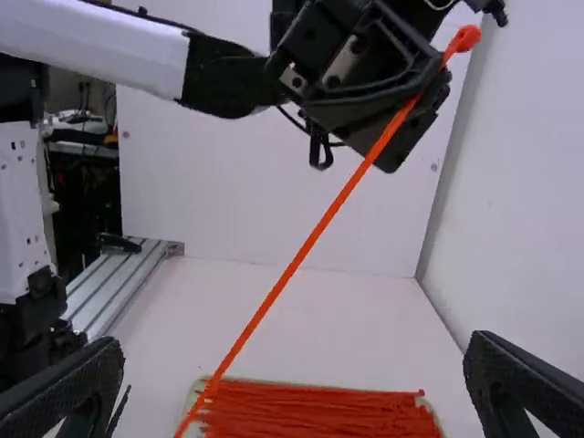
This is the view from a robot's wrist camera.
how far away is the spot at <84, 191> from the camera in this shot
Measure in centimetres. 175.1 centimetres
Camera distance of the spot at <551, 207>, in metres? 0.552 metres
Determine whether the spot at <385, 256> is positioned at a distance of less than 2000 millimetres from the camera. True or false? true
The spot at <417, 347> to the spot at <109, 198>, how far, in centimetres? 161.5 centimetres
